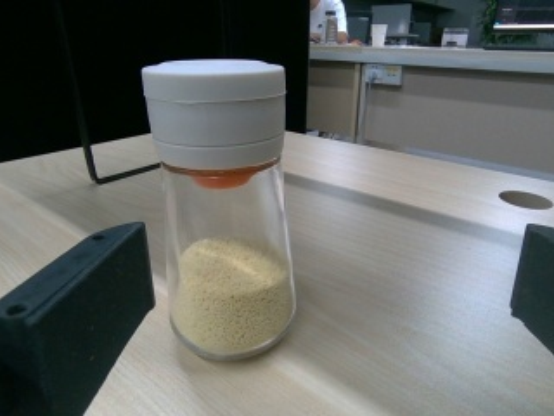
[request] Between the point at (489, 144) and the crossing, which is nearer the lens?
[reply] I'd need a view that shows the crossing, and this one doesn't.
